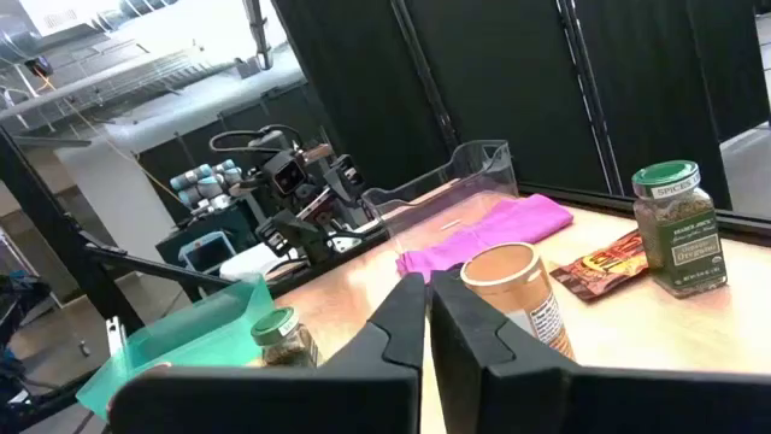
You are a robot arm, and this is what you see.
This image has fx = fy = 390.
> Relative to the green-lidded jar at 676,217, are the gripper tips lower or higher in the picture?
Lower.
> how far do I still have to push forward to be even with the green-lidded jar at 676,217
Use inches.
~8 in.
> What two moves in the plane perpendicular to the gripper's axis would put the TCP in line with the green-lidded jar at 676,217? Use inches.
Right by 9 in; down by 2 in.
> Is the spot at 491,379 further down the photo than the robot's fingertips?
Yes.
